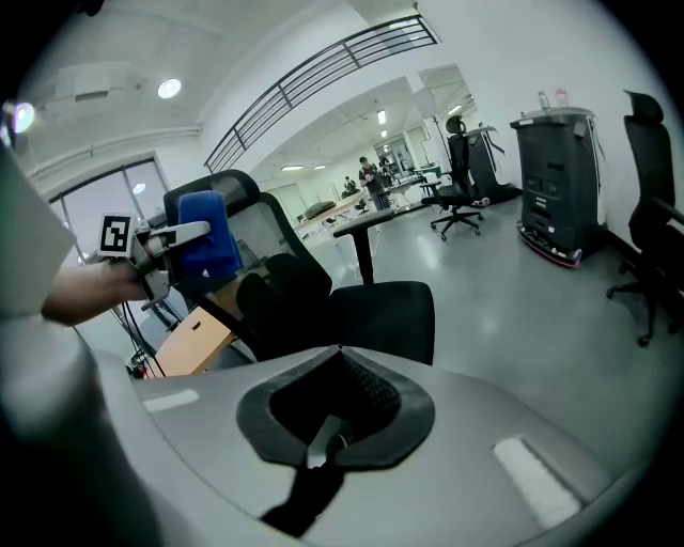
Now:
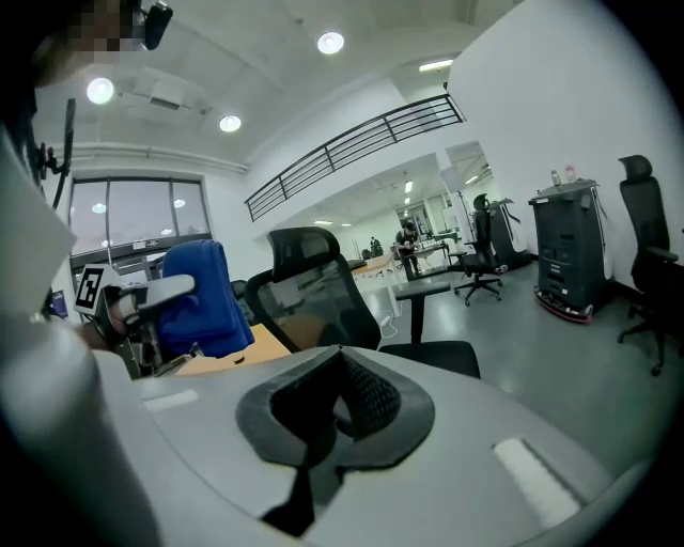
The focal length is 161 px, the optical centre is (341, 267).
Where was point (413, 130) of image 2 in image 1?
[378, 54]
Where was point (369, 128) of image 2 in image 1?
[327, 56]
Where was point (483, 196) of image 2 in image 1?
[458, 117]
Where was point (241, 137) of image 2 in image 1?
[184, 98]
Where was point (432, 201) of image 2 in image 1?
[412, 133]
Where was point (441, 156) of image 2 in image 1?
[413, 80]
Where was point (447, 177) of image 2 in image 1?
[419, 101]
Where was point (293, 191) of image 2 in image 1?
[251, 140]
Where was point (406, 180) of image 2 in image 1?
[378, 109]
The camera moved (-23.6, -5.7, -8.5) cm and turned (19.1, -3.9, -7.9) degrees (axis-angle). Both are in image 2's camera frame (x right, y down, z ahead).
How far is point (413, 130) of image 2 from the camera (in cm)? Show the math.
Same point in image 1: (378, 54)
Lens distortion: too large to triangulate
Estimated depth ≈ 269.1 cm
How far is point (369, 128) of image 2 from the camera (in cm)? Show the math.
Same point in image 1: (327, 56)
Lens distortion: too large to triangulate
Estimated depth ≈ 294.6 cm
